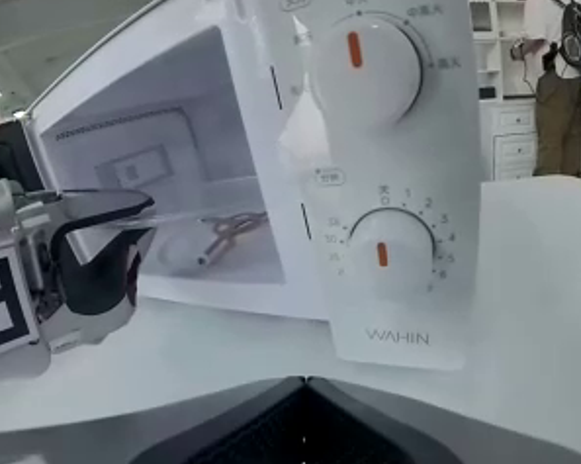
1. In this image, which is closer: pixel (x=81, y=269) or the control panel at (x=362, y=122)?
the control panel at (x=362, y=122)
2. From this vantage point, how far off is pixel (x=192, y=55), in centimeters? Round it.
19 cm
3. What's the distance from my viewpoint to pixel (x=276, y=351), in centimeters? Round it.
22 cm
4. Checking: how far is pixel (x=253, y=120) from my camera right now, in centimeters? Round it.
16 cm
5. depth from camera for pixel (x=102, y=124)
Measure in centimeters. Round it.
34 cm
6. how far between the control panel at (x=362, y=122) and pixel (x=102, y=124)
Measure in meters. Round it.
0.37 m
